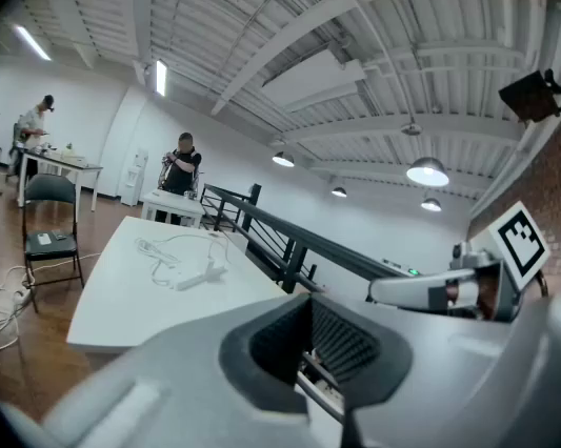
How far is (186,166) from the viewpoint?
5.920 ft

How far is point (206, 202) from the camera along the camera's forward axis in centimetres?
308.9

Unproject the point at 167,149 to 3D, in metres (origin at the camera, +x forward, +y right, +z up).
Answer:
(3.012, -2.561, 1.604)

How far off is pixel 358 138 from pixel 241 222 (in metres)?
3.112

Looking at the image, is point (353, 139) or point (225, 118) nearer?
point (353, 139)

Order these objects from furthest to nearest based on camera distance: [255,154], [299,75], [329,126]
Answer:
1. [255,154]
2. [329,126]
3. [299,75]

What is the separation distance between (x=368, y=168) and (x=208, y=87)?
13.773 ft

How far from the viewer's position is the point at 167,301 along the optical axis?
0.342 m

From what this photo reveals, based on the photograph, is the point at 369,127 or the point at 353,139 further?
the point at 353,139

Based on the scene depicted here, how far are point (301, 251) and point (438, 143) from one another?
3.022m

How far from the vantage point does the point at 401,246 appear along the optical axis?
372.4 cm

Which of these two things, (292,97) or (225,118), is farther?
(225,118)

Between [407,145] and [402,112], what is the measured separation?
948mm

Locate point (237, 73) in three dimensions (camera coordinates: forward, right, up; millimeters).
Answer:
(1940, -784, 2424)

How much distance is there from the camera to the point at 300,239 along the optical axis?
2.462 feet

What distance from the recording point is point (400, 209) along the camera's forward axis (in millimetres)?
3870

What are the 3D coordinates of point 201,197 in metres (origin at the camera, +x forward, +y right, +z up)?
(2.784, -1.458, 0.478)

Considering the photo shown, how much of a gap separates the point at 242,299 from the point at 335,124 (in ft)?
10.332

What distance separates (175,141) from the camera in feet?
9.980

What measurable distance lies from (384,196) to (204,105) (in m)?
5.574

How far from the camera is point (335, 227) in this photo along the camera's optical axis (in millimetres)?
5318

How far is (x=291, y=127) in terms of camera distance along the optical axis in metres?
3.426

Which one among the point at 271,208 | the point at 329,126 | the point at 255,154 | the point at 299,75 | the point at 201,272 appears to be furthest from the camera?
the point at 271,208
